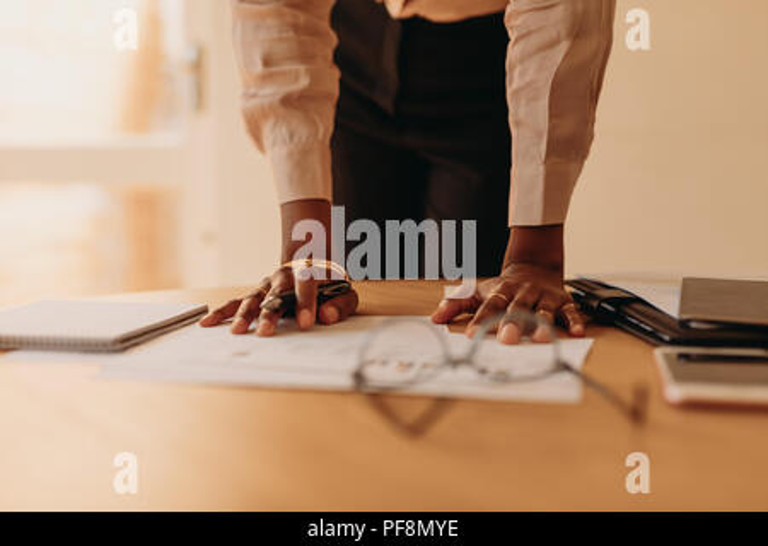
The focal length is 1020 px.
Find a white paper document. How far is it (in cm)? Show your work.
Location: (342, 360)
Endpoints: (106, 357), (581, 364)
Span in pixels = √((581 - 106)² + (364 - 357)²) = 475 px
Actual span ≈ 37.4 cm
Distance from the camera = focal length · actual span / span in pixels = 1020 · 37.4 / 475 = 80.3 cm
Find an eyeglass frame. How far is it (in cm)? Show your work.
Location: (471, 352)
Endpoints: (362, 345), (645, 389)
Span in pixels = √((645 - 362)² + (389 - 345)²) = 286 px
Actual span ≈ 19.8 cm
Distance from the camera = focal length · actual span / span in pixels = 1020 · 19.8 / 286 = 70.6 cm
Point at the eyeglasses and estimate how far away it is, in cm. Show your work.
Location: (466, 364)
Endpoints: (360, 360), (644, 388)
Span in pixels = √((644 - 360)² + (388 - 360)²) = 285 px
Actual span ≈ 21.4 cm
Distance from the camera = focal length · actual span / span in pixels = 1020 · 21.4 / 285 = 76.6 cm
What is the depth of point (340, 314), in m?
0.963
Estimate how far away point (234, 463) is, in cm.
63.2
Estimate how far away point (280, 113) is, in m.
1.124
